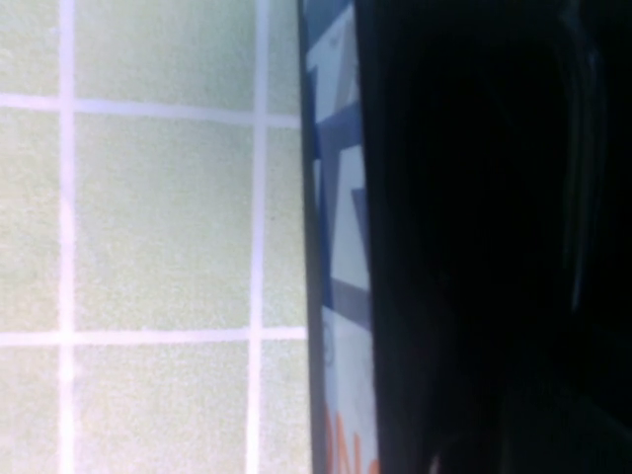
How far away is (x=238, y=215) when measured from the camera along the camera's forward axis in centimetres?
13.4

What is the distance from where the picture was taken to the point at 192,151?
13.0 centimetres

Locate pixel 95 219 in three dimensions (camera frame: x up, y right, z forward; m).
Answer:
(0.006, -0.046, 0.126)

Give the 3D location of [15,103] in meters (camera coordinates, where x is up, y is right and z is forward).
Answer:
(0.029, -0.060, 0.121)

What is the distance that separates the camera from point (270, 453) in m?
0.139

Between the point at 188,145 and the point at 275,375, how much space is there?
0.182ft

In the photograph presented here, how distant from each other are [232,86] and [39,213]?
4.8 centimetres

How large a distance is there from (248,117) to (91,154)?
0.034 metres

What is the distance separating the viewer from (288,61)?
134 mm

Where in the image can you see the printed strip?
(342, 248)

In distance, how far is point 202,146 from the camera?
0.131 m

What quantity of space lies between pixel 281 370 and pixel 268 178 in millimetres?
44

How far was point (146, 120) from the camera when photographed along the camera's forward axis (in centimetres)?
12.8

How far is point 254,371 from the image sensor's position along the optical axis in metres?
0.137

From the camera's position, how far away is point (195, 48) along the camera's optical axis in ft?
0.423
